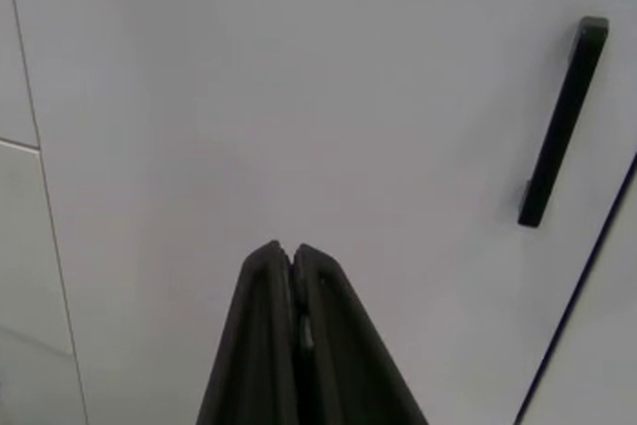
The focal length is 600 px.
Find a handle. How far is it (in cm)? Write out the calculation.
Position in the image: (594, 24)
Edge pixels: (530, 227), (597, 17)
Span in the image = √((597 - 530)² + (227 - 17)²) = 220 px
True span ≈ 9.7 cm
Distance = focal length · true span / span in the image = 600 · 9.7 / 220 = 26.5 cm
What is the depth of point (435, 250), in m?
0.355
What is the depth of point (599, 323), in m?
0.327
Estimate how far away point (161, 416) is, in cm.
57.2
